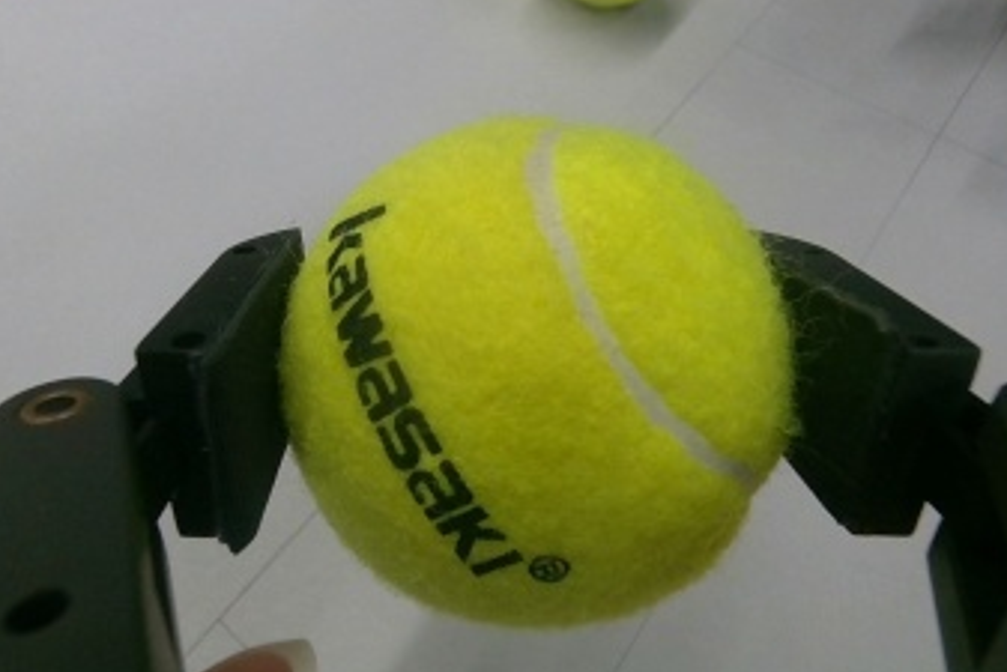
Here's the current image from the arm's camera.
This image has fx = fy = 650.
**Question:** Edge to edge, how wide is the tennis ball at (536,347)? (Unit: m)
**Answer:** 0.067

